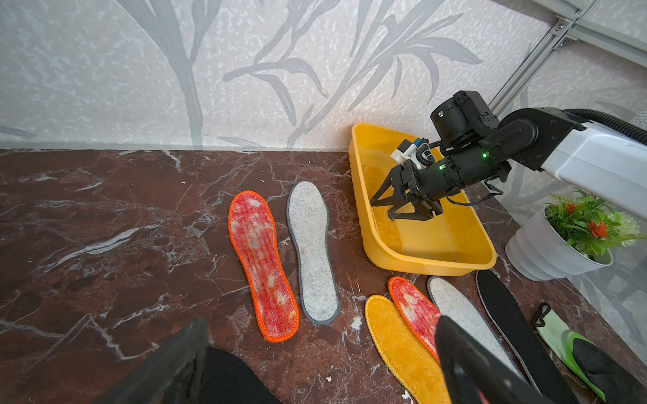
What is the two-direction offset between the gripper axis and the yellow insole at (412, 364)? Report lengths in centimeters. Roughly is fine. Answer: right 13, down 25
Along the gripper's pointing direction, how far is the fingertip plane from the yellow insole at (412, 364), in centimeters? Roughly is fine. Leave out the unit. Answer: 12
